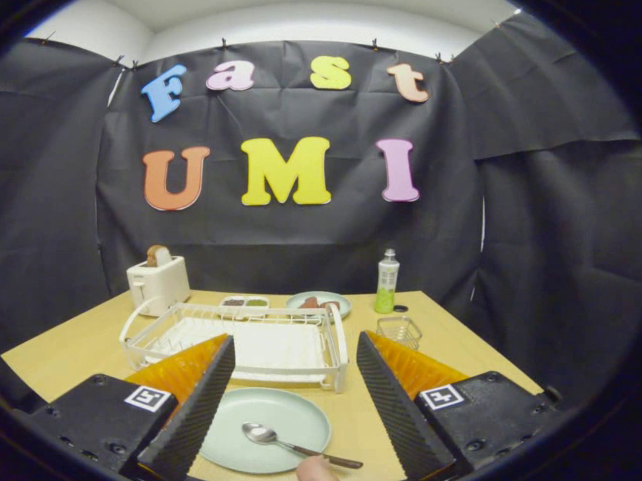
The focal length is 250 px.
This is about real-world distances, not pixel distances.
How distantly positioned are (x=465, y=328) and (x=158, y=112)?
144.3 centimetres

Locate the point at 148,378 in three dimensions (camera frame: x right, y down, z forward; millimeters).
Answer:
(-71, 68, 69)

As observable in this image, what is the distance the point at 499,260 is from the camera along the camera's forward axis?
81.9 centimetres

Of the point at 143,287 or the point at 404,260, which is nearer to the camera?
the point at 143,287

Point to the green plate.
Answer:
(290, 418)

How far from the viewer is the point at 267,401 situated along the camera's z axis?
30.4cm

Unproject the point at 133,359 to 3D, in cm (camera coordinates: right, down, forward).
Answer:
(-34.3, 26.2, 30.7)

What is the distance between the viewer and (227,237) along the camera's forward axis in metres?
0.895

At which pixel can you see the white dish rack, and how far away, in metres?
(259,341), 0.501 metres

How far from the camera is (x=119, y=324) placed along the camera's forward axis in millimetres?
464

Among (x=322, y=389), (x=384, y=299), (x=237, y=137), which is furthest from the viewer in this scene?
(x=237, y=137)

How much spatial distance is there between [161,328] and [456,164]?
1267mm

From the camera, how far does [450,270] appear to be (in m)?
0.963

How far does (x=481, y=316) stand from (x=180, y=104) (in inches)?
67.06

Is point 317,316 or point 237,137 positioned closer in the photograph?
point 317,316

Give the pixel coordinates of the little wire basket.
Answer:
(399, 331)

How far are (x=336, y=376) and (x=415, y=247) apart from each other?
0.749 m

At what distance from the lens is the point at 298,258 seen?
3.050ft

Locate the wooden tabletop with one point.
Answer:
[74,356]

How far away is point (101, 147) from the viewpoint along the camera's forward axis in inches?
28.53

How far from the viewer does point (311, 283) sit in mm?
941
